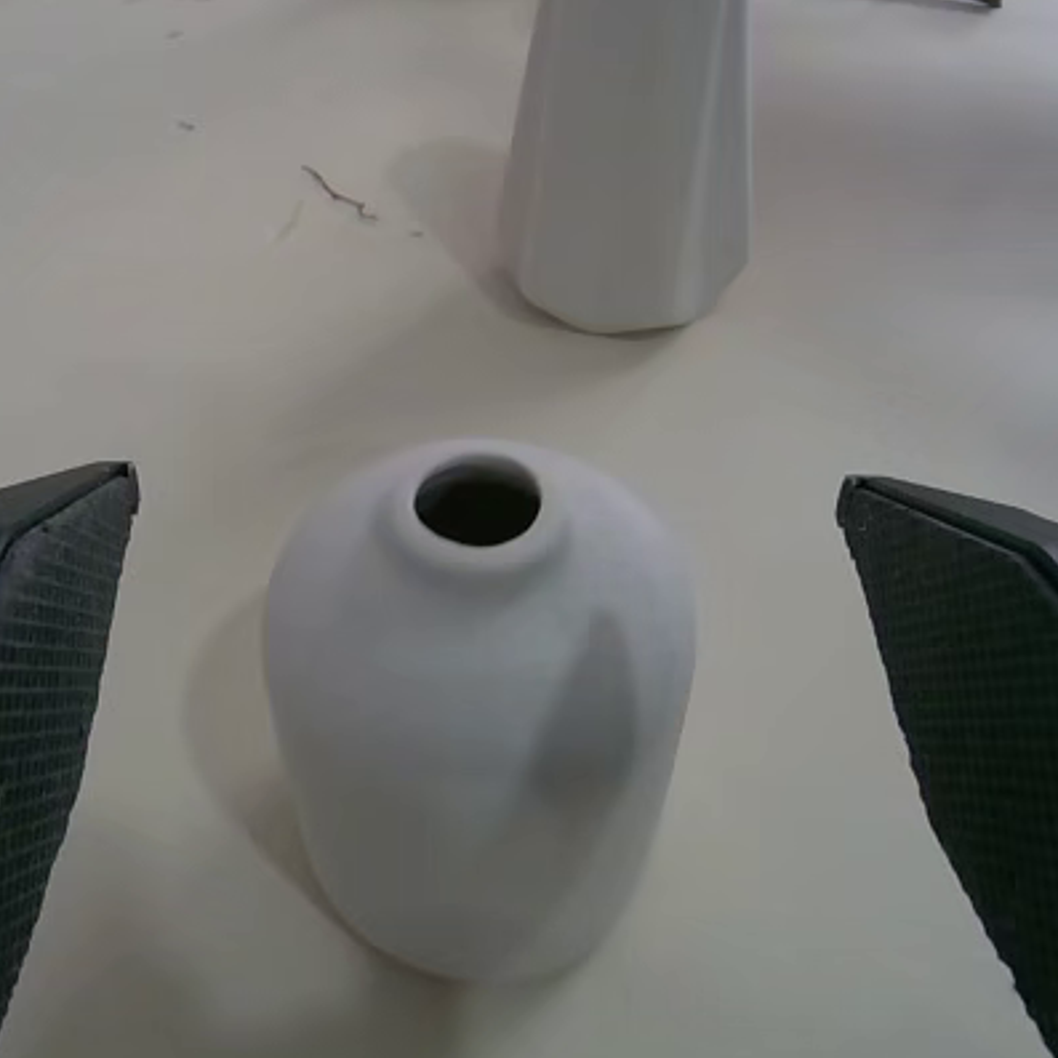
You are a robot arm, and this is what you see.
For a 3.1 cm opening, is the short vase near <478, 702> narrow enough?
No

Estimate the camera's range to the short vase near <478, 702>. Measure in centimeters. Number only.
13.4

